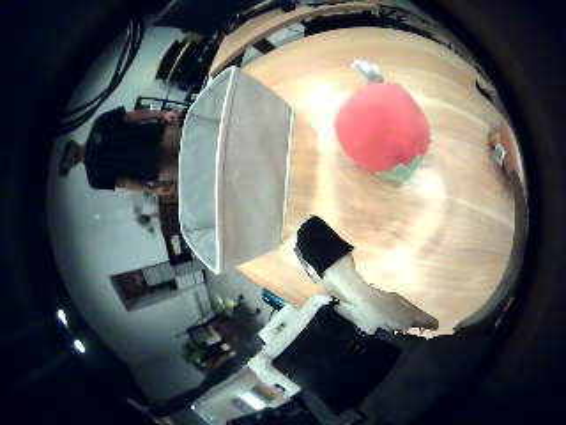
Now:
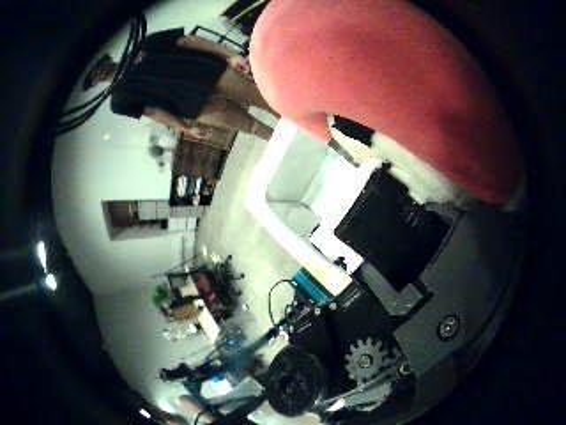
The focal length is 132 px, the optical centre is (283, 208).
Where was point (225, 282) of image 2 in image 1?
[245, 321]
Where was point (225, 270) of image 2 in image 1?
[241, 310]
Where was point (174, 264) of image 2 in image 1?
[194, 320]
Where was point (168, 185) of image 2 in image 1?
[164, 247]
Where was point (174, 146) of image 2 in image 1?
[157, 211]
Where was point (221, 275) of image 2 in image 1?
[240, 316]
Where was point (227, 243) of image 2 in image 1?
[234, 284]
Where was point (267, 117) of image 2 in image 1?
hidden
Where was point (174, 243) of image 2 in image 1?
[188, 300]
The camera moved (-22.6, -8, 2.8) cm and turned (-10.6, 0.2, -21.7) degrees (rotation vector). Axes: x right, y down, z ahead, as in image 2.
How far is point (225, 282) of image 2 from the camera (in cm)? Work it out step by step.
Same point in image 1: (245, 321)
Lens distortion: too large to triangulate
Depth ≈ 208.8 cm
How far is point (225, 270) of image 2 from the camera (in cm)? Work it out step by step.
Same point in image 1: (241, 310)
Lens distortion: too large to triangulate
Depth ≈ 212.9 cm
